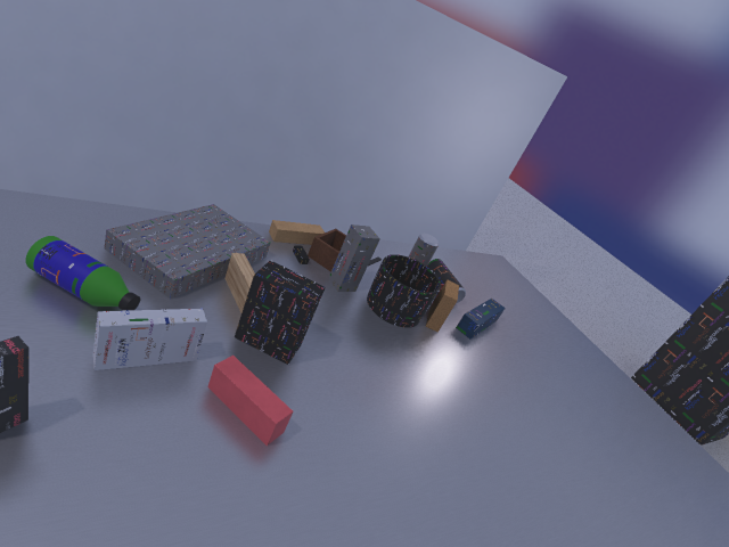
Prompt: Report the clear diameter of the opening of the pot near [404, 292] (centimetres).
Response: 13 cm

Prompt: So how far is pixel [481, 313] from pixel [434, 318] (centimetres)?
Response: 14 cm

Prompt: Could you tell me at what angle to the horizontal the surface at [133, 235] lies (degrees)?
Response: 0 deg

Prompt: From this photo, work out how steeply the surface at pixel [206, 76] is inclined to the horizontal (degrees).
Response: 90 deg

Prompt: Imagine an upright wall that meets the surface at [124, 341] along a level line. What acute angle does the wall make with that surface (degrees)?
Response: 0 deg

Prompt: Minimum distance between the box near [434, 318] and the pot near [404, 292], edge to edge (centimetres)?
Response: 1 cm

